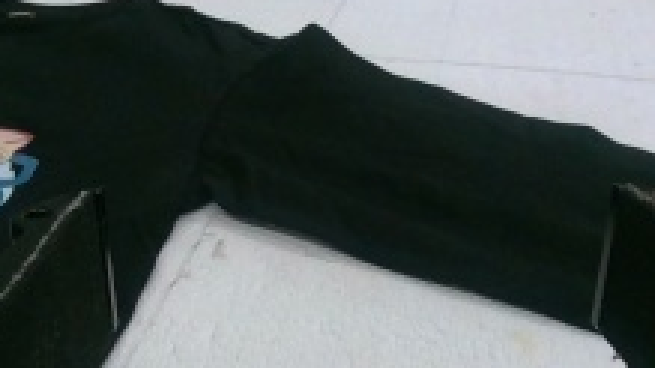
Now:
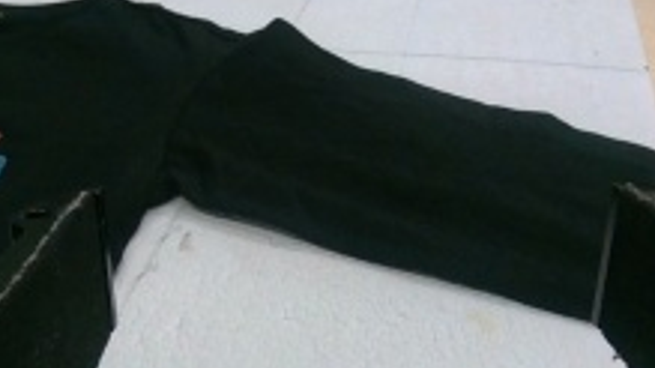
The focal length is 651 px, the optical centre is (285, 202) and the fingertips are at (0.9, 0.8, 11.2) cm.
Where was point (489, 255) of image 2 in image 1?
[529, 272]
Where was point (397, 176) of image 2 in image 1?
[434, 188]
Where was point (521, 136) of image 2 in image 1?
[562, 148]
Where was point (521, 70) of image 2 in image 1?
[560, 80]
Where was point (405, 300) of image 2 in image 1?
[443, 316]
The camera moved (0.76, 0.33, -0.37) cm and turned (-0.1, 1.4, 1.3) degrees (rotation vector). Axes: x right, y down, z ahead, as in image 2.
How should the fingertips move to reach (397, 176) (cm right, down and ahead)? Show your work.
In image 1: (434, 188)
Lens distortion: small
Corrected for the turn = (434, 188) rotated by (0.1, -1.4, -1.3) degrees = (417, 184)
Disparity in x = 417 - 397 = 20 px
Pixels from centre = 417 - 285 = 132 px
Depth = (focal length * move right - pixels from centre * move ahead) / disparity = (651 * 0.76 - 132 * (-0.37)) / 20 = (494.76 - (-48.84)) / 20 = 543.6 / 20 = 27.2 cm
Right of the camera = (x - centre x) * depth / focal length = (397 - 285) * 27.2 / 651 = 4.7 cm
Down from the camera = (y - centre y) * depth / focal length = (176 - 202) * 27.2 / 651 = -1.1 cm
Offset = (right, down, depth) - fingertips = (4.7, -1.1, 27.2) - (0.9, 0.8, 11.2) = (3.8, -1.9, 16.0) cm
Between the fingers? no
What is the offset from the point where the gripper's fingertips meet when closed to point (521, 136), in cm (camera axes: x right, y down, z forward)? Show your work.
In image 1: (562, 148)
Lens distortion: small
Corrected for the turn = (562, 148) rotated by (0.1, -1.4, -1.3) degrees = (542, 141)
Disparity in x = 542 - 521 = 21 px
Pixels from centre = 542 - 285 = 257 px
Depth = (focal length * move right - pixels from centre * move ahead) / disparity = (651 * 0.76 - 257 * (-0.37)) / 21 = (494.76 - (-95.09)) / 21 = 589.85 / 21 = 28.1 cm
Right of the camera = (x - centre x) * depth / focal length = (521 - 285) * 28.1 / 651 = 10.2 cm
Down from the camera = (y - centre y) * depth / focal length = (136 - 202) * 28.1 / 651 = -2.8 cm
Offset = (right, down, depth) - fingertips = (10.2, -2.8, 28.1) - (0.9, 0.8, 11.2) = (9.3, -3.6, 16.9) cm
Between the fingers? no
